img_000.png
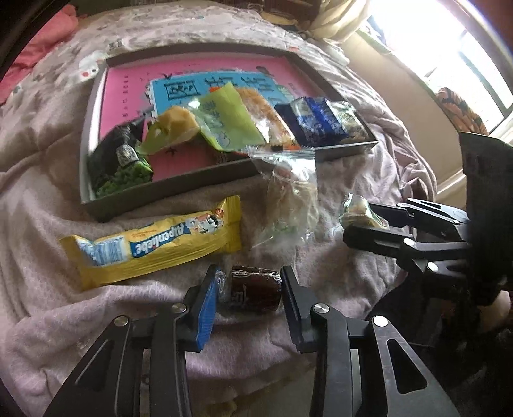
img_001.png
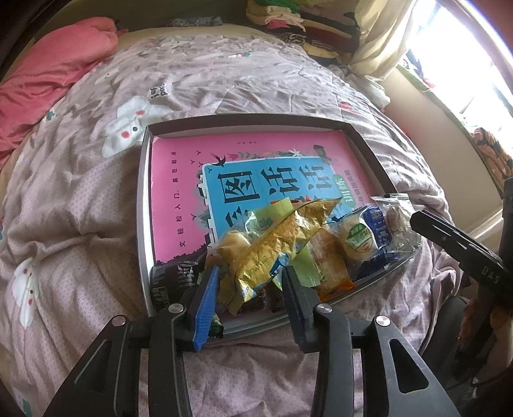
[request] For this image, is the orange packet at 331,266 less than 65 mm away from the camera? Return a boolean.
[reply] false
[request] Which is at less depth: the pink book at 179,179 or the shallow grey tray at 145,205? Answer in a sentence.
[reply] Measured from the camera, the closer of the pink book at 179,179 and the shallow grey tray at 145,205 is the shallow grey tray.
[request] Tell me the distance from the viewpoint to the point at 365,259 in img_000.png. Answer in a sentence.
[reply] The z-distance from the camera to the point at 365,259 in img_000.png is 172 mm.
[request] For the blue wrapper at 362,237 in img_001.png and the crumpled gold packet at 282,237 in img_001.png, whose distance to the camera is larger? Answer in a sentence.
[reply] Of the blue wrapper at 362,237 in img_001.png and the crumpled gold packet at 282,237 in img_001.png, the more remote from the camera is the blue wrapper.
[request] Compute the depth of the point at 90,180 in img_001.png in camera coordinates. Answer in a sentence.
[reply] The estimated depth of the point at 90,180 in img_001.png from the camera is 152 mm.
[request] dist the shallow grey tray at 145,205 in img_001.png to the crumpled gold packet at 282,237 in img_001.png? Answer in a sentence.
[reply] A string stretched from the shallow grey tray at 145,205 in img_001.png to the crumpled gold packet at 282,237 in img_001.png would measure 127 mm.
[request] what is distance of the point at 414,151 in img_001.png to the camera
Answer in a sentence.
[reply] The z-distance from the camera to the point at 414,151 in img_001.png is 358 mm.
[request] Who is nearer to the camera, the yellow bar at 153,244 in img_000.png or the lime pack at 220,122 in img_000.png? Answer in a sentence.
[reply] The yellow bar at 153,244 in img_000.png and the lime pack at 220,122 in img_000.png differ in depth, and the closer of them is the yellow bar.
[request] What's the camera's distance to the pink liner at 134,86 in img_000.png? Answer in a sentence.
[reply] The distance from the camera to the pink liner at 134,86 in img_000.png is 160 mm.
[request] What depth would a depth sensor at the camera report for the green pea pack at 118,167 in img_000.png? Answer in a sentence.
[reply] The camera sees the green pea pack at 118,167 in img_000.png at a depth of 101 mm.
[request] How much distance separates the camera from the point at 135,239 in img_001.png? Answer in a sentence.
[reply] The distance from the camera to the point at 135,239 in img_001.png is 149 mm.
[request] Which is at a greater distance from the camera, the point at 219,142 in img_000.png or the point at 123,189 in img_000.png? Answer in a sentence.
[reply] Of the point at 219,142 in img_000.png and the point at 123,189 in img_000.png, the one sitting further away is the point at 219,142 in img_000.png.
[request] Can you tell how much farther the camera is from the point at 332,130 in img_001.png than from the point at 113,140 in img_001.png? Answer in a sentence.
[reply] Relative to the point at 113,140 in img_001.png, the point at 332,130 in img_001.png is further back by 82 mm.
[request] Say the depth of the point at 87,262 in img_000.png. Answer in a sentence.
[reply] Measured from the camera, the point at 87,262 in img_000.png is 75 mm away.
